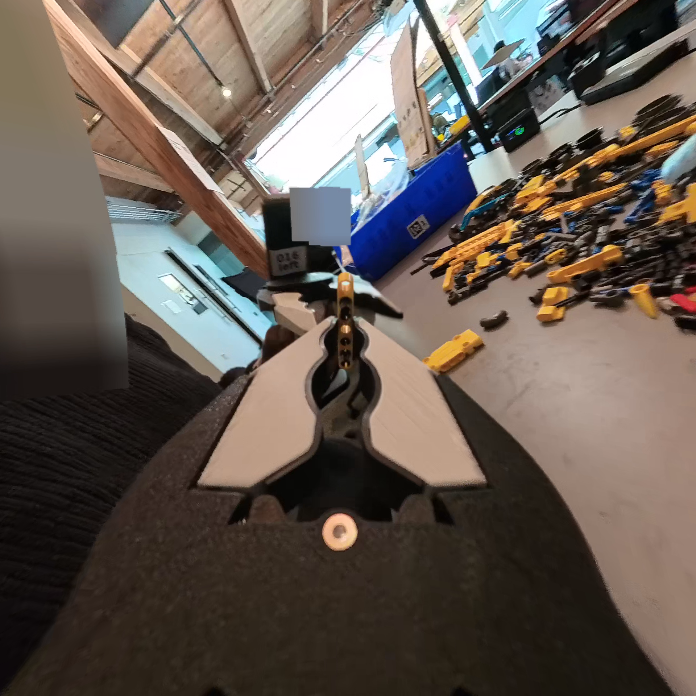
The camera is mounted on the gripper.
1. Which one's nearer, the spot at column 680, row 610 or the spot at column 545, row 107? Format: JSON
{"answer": "spot at column 680, row 610"}
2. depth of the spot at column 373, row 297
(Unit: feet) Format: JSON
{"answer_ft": 0.8}
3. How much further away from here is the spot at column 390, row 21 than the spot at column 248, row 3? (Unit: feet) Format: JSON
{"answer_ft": 4.6}
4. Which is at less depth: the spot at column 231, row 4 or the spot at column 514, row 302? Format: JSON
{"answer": "spot at column 514, row 302"}
